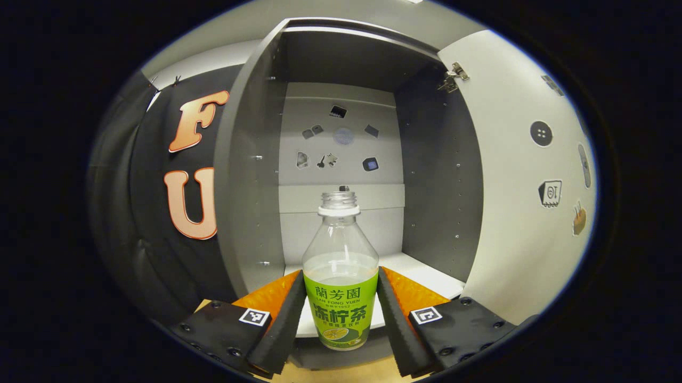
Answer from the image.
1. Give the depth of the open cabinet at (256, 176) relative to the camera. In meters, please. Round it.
Approximately 0.21 meters.
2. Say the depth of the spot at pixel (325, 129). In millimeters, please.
Roughly 444 millimeters.
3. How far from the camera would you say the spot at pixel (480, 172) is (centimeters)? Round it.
The spot at pixel (480, 172) sits about 22 centimeters away.
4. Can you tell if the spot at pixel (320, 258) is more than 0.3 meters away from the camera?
No.
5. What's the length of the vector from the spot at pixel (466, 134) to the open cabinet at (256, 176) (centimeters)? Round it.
It's about 37 centimeters.
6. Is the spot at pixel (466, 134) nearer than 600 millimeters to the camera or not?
Yes.
